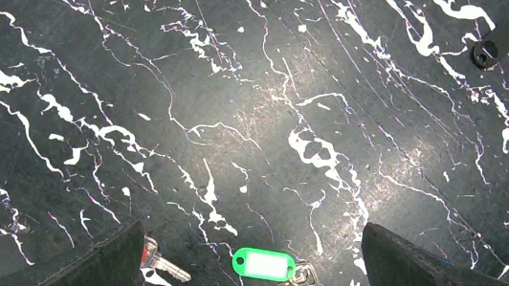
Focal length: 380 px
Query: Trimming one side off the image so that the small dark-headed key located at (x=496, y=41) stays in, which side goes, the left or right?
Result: Left
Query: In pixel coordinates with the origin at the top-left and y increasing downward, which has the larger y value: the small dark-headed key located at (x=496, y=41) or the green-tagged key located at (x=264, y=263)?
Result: The green-tagged key
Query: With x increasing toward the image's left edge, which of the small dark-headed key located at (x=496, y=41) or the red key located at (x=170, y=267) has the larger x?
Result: The red key
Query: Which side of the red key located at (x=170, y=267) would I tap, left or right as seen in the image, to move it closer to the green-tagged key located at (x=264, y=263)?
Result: Left
